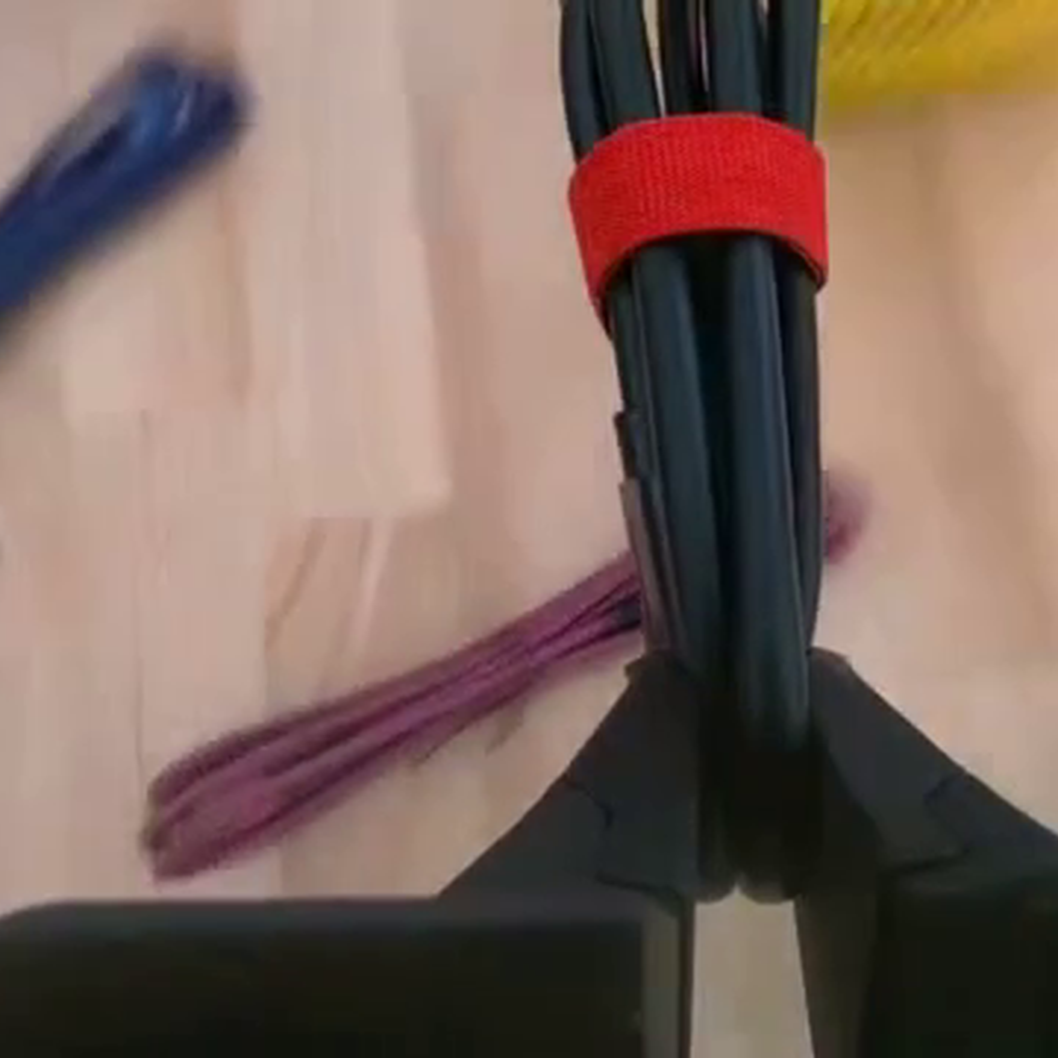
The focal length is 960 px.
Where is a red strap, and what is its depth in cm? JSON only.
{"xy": [697, 207], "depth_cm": 9.9}
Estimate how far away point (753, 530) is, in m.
0.10
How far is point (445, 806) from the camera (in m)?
0.21
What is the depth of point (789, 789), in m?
0.09
